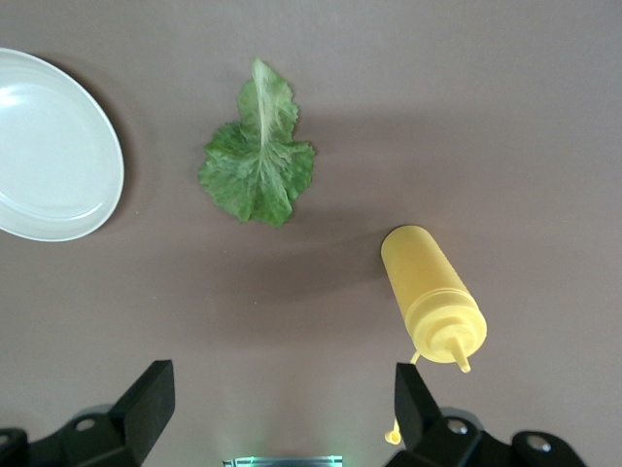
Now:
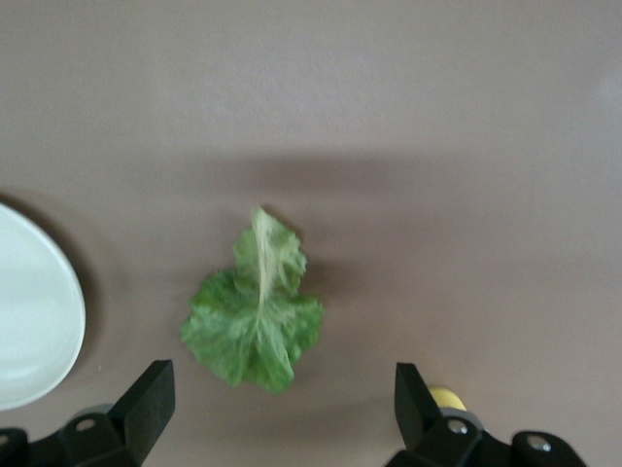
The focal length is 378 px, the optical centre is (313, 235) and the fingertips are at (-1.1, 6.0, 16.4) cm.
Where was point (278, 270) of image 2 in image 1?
[275, 116]
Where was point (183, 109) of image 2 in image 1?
out of view
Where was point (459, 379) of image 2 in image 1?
[431, 219]
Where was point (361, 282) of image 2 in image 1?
[346, 132]
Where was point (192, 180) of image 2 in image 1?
[201, 40]
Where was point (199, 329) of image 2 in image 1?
[214, 172]
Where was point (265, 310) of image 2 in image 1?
[266, 153]
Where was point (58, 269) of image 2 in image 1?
[101, 128]
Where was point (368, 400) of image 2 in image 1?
[355, 236]
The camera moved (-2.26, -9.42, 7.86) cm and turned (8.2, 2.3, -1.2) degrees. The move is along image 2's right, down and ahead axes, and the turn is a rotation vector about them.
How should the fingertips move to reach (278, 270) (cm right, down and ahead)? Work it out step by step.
In image 1: (275, 116)
Lens distortion: small
Corrected for the turn = (275, 116) rotated by (-8.2, -2.3, 1.2) degrees = (263, 172)
Disparity in y = 172 - 270 = -98 px
Pixels from centre = 172 - 235 = -63 px
Depth = (focal length * move down - pixels from centre * move ahead) / disparity = (378 * (-9.42) - (-63) * 7.86) / (-98) = (-3560.76 - (-495.18)) / (-98) = -3065.58 / (-98) = 31.3 cm
Right of the camera = (x - centre x) * depth / focal length = (278 - 313) * 31.3 / 378 = -2.9 cm
Down from the camera = (y - centre y) * depth / focal length = (270 - 235) * 31.3 / 378 = 2.9 cm
From the fingertips = (right, down, depth) - fingertips = (-2.9, 2.9, 31.3) - (-1.1, 6.0, 16.4) = (-1.8, -3.1, 14.9) cm
Is that point where the fingertips would close? no
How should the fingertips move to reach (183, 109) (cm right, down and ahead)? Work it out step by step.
In image 1: out of view, so can't triangulate
Estimated depth ≈ 29.1 cm
Right of the camera = (x - centre x) * depth / focal length = (183 - 313) * 29.1 / 378 = -10.0 cm
Down from the camera = (y - centre y) * depth / focal length = (109 - 235) * 29.1 / 378 = -9.7 cm
From the fingertips = (right, down, depth) - fingertips = (-10.0, -9.7, 29.1) - (-1.1, 6.0, 16.4) = (-8.9, -15.7, 12.7) cm
Is that point where the fingertips would close? no
